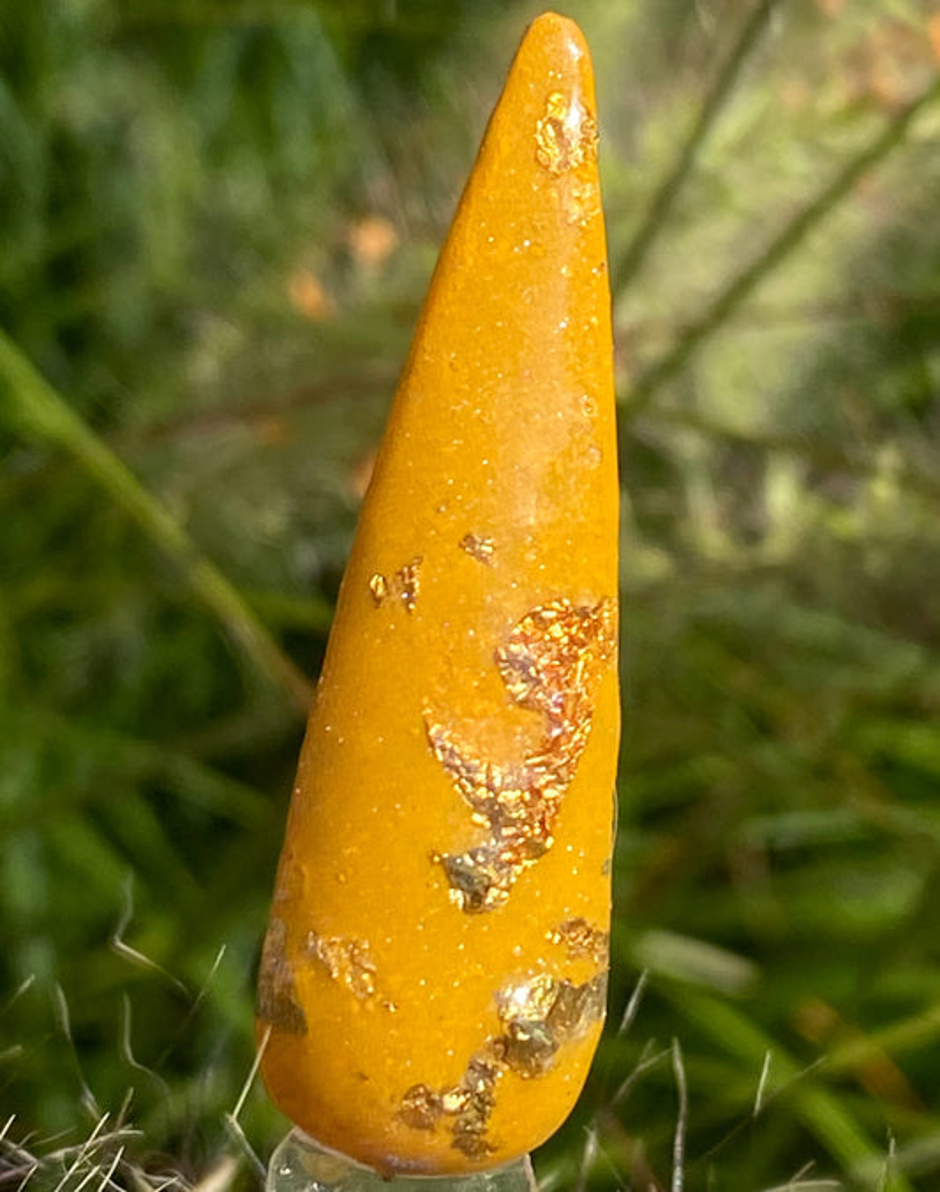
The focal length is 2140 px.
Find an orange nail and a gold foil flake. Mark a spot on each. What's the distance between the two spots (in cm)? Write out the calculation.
Orange nail: at (470, 693), depth: about 5.8 cm
Gold foil flake: at (545, 769), depth: about 5.8 cm
Difference in the image plane: about 0.3 cm
Depth difference = 5.8 - 5.8 = 0.0 cm
Straight-line distance = sqrt(difference in the image plane^2 + depth difference^2) = sqrt(0.3^2 + 0.0^2) = 0.3 cm
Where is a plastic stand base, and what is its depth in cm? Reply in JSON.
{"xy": [355, 1178], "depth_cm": 6.1}
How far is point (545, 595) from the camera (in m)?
0.058
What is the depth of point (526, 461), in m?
0.057
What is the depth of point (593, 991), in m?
0.060
